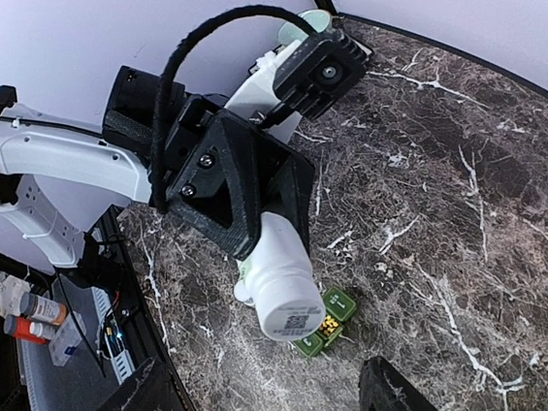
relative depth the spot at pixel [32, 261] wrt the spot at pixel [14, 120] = 16.9 inches.
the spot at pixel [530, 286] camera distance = 11.6 inches.
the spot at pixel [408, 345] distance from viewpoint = 13.3 inches.
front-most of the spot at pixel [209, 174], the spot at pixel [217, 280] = The spot at pixel [209, 174].
